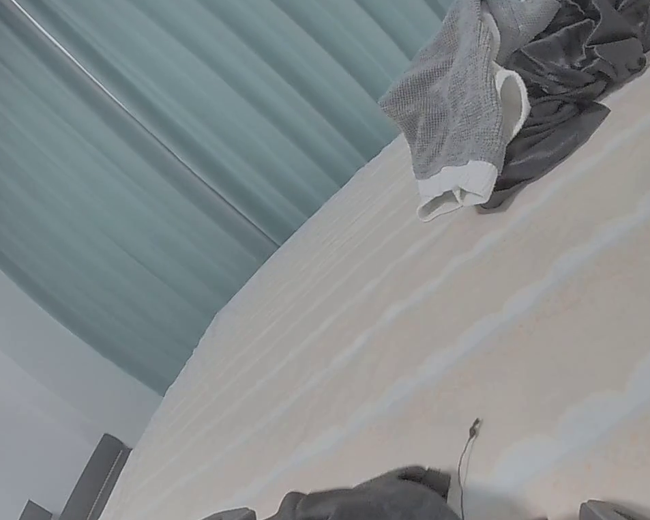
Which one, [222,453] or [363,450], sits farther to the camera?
[222,453]

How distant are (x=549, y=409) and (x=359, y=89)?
151.3cm

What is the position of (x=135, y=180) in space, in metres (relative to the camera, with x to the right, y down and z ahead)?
(-0.954, -0.417, 1.753)

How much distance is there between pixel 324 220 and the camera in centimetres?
95.4

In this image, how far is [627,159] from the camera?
16.1 cm

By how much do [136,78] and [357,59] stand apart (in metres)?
0.987

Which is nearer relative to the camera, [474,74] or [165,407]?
[474,74]

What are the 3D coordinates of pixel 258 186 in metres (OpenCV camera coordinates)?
(-0.310, -0.338, 1.676)

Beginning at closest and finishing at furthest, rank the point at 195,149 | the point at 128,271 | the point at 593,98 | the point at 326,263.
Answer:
the point at 593,98 → the point at 326,263 → the point at 195,149 → the point at 128,271

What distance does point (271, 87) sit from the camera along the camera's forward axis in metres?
1.468

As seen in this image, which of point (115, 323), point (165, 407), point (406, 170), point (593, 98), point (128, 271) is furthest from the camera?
point (115, 323)

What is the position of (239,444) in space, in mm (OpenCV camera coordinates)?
(-89, 172, 315)

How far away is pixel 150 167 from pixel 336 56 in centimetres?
99.5

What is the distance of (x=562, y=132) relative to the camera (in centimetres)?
22.0

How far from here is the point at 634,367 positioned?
83mm

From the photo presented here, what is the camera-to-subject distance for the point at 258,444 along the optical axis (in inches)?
11.07

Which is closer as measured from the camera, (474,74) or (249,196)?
(474,74)

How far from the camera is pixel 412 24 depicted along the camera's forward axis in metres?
1.263

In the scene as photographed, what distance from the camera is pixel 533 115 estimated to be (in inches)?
9.50

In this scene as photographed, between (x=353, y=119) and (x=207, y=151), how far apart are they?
0.673 m

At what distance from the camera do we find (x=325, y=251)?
2.047 ft

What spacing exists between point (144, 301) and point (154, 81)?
1.206 m

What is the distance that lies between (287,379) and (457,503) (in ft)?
0.807
